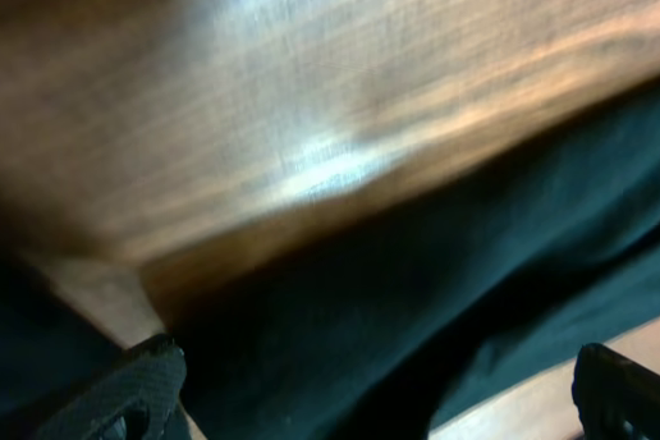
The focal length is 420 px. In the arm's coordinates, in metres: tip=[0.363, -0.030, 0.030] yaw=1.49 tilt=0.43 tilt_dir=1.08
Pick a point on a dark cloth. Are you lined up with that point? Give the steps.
Dark cloth: pixel (614, 221)
Going straight down, the gripper lands at: (324, 251)
Gap right in the image ≈ 0.118 m
Gap up in the image ≈ -0.017 m, after correcting for the viewing angle (in raw pixels, the point is above the landing spot)
Image right, in the arm's axes = (cos(yaw), sin(yaw)) = (cos(1.49), sin(1.49)) = (0.081, 0.997)
Image up, in the arm's axes = (-sin(yaw), cos(yaw)) = (-0.997, 0.081)
Move = gap right × image right + gap up × image up = 0.118 × (0.081, 0.997) + (-0.017) × (-0.997, 0.081) = (0.027, 0.116) m
New position = tip + move = (0.363, -0.030) + (0.027, 0.116) = (0.390, 0.086) m
Distance to move = √(0.027² + 0.116²) = 0.119 m
Lined up (within 0.02 m)? 0.119 ≥ 0.02, so no
